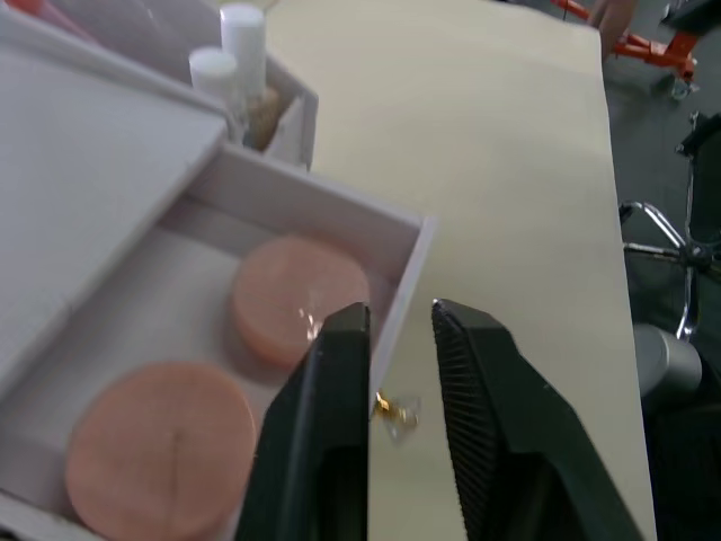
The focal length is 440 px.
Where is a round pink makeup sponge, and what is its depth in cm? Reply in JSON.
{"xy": [294, 281], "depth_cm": 16.9}
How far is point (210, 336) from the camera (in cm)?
16.3
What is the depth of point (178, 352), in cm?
15.7
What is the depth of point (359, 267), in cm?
17.9
